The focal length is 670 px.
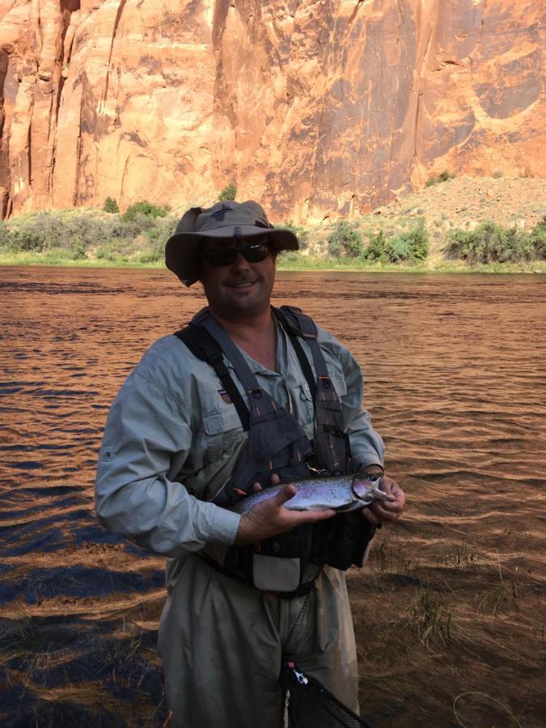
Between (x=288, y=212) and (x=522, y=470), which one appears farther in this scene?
(x=288, y=212)

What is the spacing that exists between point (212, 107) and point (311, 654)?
65.3 meters

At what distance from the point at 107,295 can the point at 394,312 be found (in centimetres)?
907

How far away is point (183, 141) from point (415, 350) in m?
56.0

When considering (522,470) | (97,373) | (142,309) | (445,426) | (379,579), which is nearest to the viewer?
(379,579)

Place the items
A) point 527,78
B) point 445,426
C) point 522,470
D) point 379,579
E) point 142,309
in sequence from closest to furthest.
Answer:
point 379,579, point 522,470, point 445,426, point 142,309, point 527,78

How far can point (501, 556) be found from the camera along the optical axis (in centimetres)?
381

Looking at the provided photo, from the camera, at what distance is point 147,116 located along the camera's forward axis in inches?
2477

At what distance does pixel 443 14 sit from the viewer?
5397cm

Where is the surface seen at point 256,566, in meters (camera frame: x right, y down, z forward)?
(-0.04, 0.52, 1.71)

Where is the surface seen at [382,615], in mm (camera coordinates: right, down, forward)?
(538, 1238, 3316)

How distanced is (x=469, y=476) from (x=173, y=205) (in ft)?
200

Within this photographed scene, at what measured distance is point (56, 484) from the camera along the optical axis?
499 cm

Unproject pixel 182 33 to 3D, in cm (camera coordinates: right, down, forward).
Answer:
(-832, -3034, 6175)

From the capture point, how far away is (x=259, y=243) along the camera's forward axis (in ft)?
6.38

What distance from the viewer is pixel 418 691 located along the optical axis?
279 centimetres

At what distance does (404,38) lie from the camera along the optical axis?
5403 cm

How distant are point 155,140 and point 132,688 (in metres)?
64.7

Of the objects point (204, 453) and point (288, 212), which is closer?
point (204, 453)

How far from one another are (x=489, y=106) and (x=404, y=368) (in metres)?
50.4

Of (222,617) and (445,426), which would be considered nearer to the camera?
(222,617)

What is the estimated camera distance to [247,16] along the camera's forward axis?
59.3m

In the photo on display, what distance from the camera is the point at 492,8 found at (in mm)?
52656
